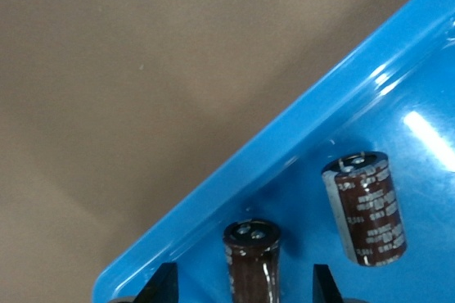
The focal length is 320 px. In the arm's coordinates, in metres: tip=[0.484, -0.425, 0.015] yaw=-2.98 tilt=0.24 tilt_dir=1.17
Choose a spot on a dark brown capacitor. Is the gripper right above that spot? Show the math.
Dark brown capacitor: pixel (251, 240)
Going straight down, the gripper lands at: (244, 288)
Gap right in the image: about 0.006 m
Gap up in the image: about 0.030 m
Image right, in the arm's axes = (cos(yaw), sin(yaw)) = (cos(-2.98), sin(-2.98)) = (-0.987, -0.161)
Image up, in the arm's axes = (-sin(yaw), cos(yaw)) = (0.161, -0.987)
Move = gap right * image right + gap up * image up = 0.006 * (-0.987, -0.161) + 0.030 * (0.161, -0.987) = (-0.001, -0.031) m
Target = tip + move = (0.484, -0.425) + (-0.001, -0.031) = (0.483, -0.456) m
Length of the move = sqrt((-0.001)^2 + (-0.031)^2) = 0.031 m
Lined up (within 0.02 m)? 0.031 >= 0.02, so no
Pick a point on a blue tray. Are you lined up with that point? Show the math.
Blue tray: pixel (426, 94)
Going straight down, the gripper lands at: (244, 288)
Gap right in the image: about 0.085 m
Gap up in the image: about 0.097 m
Image right, in the arm's axes = (cos(yaw), sin(yaw)) = (cos(-2.98), sin(-2.98)) = (-0.987, -0.161)
Image up, in the arm's axes = (-sin(yaw), cos(yaw)) = (0.161, -0.987)
Move = gap right * image right + gap up * image up = 0.085 * (-0.987, -0.161) + 0.097 * (0.161, -0.987) = (-0.068, -0.109) m
Target = tip + move = (0.484, -0.425) + (-0.068, -0.109) = (0.416, -0.534) m
Length of the move = sqrt((-0.068)^2 + (-0.109)^2) = 0.128 m
Lined up (within 0.02 m)? 0.128 >= 0.02, so no
